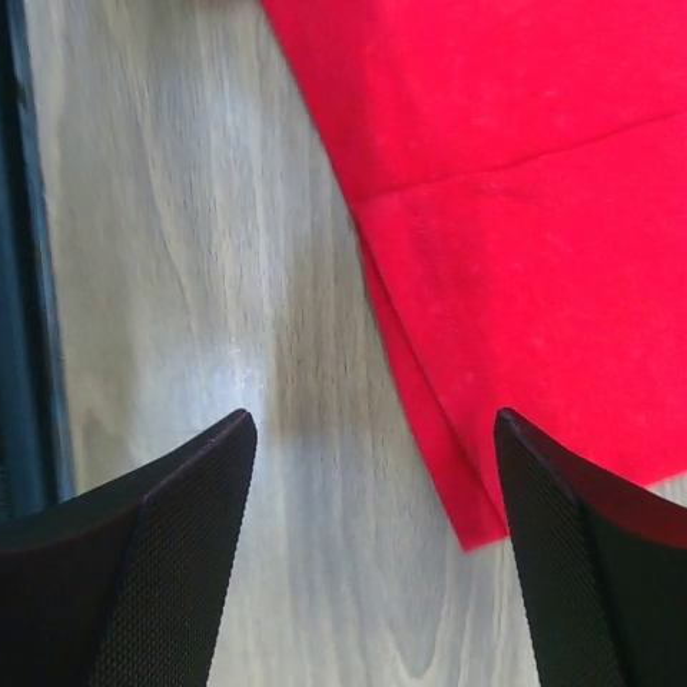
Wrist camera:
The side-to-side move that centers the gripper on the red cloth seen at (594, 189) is sixty-seven millimetres to the right.
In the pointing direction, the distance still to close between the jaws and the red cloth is sixty-three millimetres.
